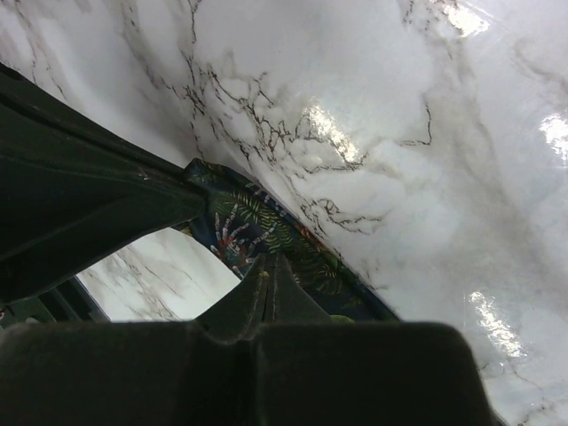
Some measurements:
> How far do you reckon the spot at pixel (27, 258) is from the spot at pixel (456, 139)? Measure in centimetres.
Approximately 16 centimetres.
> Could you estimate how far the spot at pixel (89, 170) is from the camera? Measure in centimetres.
The depth is 11 centimetres.
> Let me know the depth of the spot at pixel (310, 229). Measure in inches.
Its depth is about 6 inches.
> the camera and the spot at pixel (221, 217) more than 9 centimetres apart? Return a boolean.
true
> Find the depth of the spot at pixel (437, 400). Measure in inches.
The camera is 1 inch from the spot at pixel (437, 400).
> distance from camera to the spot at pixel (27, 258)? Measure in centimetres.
I'd say 12 centimetres.
